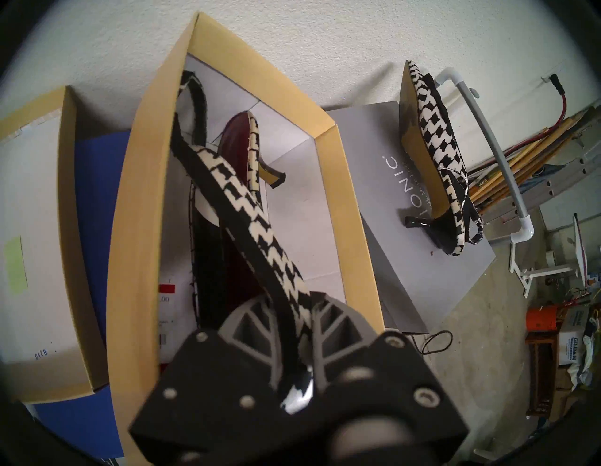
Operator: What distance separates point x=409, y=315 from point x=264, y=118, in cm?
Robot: 23.8 centimeters
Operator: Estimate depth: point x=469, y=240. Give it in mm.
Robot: 245 millimeters
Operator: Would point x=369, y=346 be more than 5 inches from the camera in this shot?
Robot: no
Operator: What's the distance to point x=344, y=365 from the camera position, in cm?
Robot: 6.5 centimeters
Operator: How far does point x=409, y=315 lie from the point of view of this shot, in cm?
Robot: 23.1 centimeters
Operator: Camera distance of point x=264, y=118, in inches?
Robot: 7.3 inches
